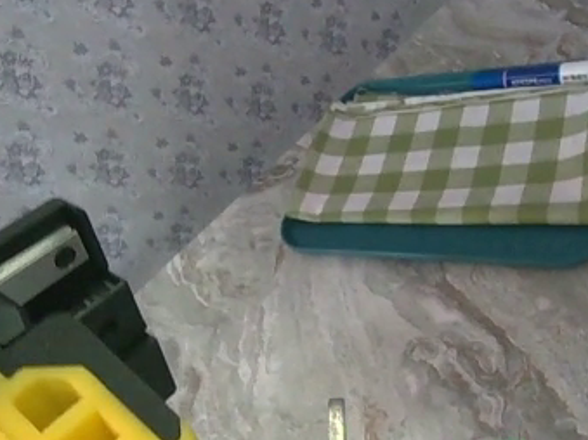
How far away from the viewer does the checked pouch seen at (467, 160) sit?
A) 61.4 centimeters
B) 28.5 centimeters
A

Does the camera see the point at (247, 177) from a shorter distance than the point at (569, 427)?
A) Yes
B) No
B

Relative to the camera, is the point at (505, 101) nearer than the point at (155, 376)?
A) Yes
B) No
B

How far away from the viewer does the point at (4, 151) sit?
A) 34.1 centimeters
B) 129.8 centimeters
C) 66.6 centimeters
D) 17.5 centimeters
C

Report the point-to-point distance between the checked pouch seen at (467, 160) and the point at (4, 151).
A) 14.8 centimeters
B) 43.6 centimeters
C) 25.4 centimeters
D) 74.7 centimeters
B

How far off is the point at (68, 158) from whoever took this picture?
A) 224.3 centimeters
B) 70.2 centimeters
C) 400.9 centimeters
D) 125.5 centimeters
B

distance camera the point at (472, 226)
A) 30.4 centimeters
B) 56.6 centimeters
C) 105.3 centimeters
B

